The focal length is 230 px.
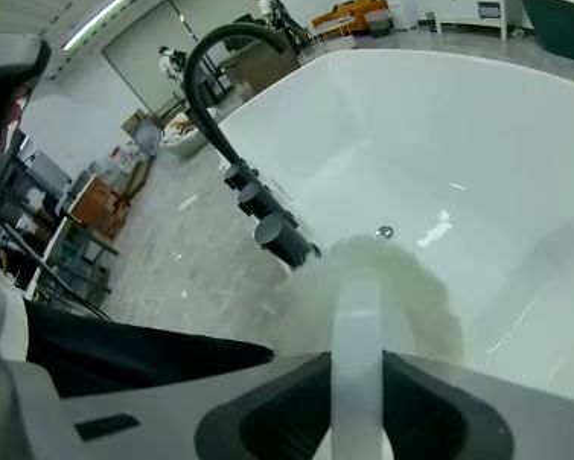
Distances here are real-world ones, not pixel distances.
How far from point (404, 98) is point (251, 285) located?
109.2cm

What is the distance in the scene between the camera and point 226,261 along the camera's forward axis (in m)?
1.407

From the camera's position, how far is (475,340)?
43.0 centimetres

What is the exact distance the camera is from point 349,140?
1.144 meters

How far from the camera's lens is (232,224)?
1587 millimetres

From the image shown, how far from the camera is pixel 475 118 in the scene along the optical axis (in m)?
0.496

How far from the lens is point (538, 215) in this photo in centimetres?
41.4

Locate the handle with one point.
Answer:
(357, 354)

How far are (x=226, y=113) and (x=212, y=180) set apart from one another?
92.82 inches

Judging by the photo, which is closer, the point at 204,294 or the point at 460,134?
the point at 460,134

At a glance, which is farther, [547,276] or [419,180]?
[419,180]

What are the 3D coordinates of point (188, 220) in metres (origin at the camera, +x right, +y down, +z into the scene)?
(-0.851, -0.087, 2.017)

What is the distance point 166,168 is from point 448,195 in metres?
3.780

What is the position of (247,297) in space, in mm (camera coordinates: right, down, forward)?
(-206, 334, 1157)

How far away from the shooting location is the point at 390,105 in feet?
2.671

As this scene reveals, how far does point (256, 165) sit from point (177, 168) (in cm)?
246.6

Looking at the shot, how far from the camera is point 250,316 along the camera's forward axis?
108.6cm

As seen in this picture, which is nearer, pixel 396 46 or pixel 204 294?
pixel 204 294
